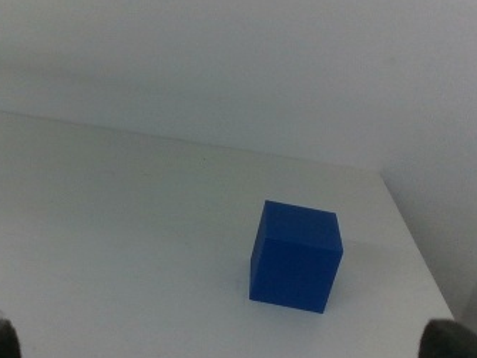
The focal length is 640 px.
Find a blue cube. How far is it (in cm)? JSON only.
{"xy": [296, 253], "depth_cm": 39.5}
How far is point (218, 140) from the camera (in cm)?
64.8
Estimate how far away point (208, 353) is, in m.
0.384
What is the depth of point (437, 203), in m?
0.673
